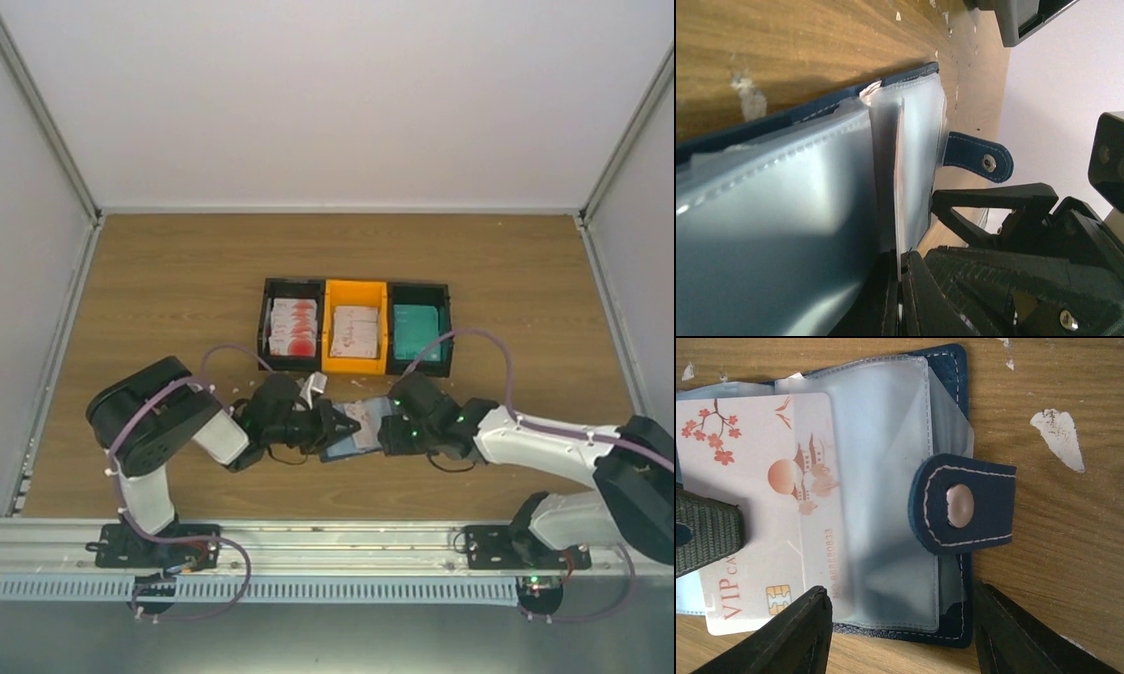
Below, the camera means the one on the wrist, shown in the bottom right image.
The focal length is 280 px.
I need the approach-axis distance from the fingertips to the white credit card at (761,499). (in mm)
19 mm

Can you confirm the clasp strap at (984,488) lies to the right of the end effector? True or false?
True

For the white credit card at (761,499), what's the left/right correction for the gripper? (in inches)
Left: 2.0 in

